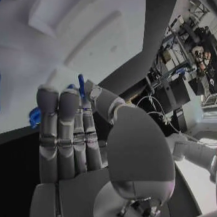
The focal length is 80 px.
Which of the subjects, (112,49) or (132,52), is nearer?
(112,49)

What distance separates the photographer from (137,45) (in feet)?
0.647

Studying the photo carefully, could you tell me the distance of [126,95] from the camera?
1.381 meters

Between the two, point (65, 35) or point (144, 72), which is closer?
point (65, 35)

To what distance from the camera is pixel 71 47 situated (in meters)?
0.111

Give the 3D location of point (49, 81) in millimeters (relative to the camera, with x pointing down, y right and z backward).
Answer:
(-45, -112, -134)

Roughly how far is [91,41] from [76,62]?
4.2 centimetres

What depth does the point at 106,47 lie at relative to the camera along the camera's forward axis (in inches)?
5.91

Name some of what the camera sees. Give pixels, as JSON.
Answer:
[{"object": "board", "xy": [98, 8]}]

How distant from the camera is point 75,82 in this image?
0.633 feet

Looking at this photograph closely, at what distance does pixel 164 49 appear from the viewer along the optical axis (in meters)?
0.959

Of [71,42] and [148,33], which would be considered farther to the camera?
[148,33]

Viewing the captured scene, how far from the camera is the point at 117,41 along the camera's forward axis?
0.497 feet

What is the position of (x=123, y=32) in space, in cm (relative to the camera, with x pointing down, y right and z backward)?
(-11.6, 3.0, -13.7)

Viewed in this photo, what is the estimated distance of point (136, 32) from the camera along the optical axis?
15.3cm

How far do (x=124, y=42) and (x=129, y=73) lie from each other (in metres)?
0.215

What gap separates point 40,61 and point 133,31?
0.173 meters

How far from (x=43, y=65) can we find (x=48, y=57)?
14 millimetres
